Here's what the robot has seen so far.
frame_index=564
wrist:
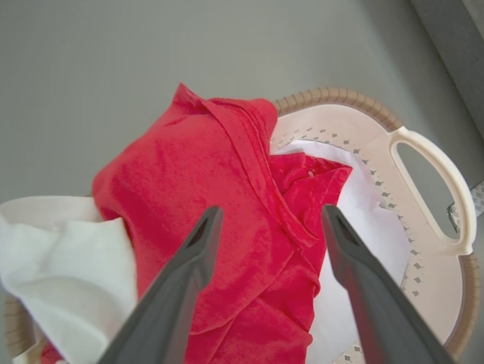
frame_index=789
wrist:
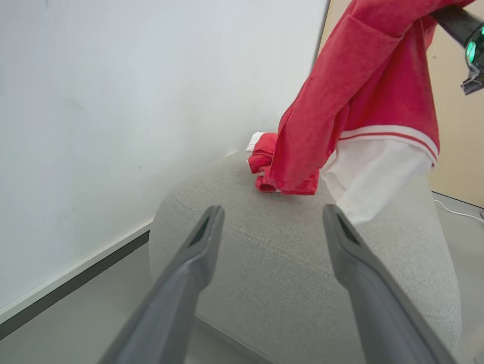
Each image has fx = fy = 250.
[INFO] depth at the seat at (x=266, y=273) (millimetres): 384
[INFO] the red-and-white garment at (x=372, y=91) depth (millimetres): 278
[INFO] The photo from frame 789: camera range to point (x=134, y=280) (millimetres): 704
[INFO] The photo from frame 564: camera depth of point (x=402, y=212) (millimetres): 199
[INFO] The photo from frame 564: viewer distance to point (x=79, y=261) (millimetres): 147
